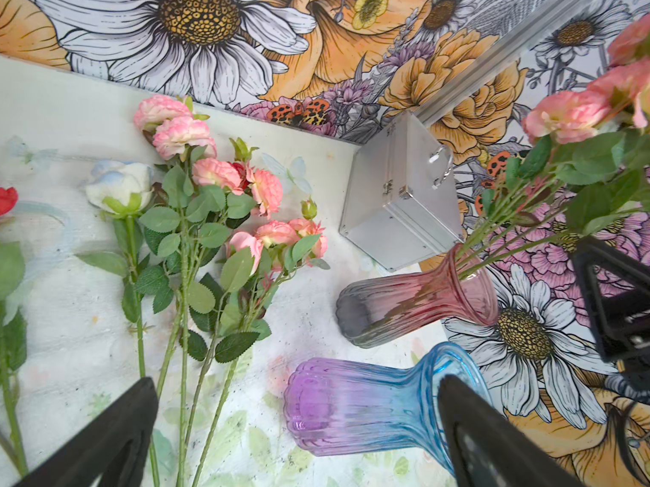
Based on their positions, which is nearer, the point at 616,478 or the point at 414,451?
the point at 414,451

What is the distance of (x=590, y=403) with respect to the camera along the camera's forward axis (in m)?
0.584

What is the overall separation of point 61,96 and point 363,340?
1.727 ft

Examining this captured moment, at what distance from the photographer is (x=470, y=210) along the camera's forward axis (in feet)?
2.324

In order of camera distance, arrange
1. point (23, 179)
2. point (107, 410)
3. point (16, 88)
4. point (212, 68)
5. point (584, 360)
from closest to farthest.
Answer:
point (107, 410) < point (23, 179) < point (16, 88) < point (212, 68) < point (584, 360)

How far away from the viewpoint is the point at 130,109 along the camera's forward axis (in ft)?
1.261

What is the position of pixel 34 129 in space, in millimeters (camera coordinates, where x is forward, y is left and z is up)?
(299, 334, 123)

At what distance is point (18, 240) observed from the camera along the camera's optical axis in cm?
25.9

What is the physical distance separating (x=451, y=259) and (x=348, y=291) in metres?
0.185

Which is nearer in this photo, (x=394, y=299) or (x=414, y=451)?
(x=394, y=299)

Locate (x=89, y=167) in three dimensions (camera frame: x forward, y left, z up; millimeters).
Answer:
(323, 286, 86)

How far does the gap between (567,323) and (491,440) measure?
2.226ft

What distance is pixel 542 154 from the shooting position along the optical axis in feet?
1.055

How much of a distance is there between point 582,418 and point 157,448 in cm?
72.7

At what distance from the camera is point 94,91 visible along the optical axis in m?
0.359

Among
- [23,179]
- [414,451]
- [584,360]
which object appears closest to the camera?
[23,179]

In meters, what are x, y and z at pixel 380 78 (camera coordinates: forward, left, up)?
(0.592, -0.111, 0.320)

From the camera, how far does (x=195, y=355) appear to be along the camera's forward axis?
324 mm

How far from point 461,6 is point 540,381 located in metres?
0.688

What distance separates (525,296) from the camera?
643 millimetres

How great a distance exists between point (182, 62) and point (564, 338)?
82.4 centimetres

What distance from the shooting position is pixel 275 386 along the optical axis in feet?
1.263

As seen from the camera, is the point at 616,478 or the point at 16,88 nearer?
the point at 16,88
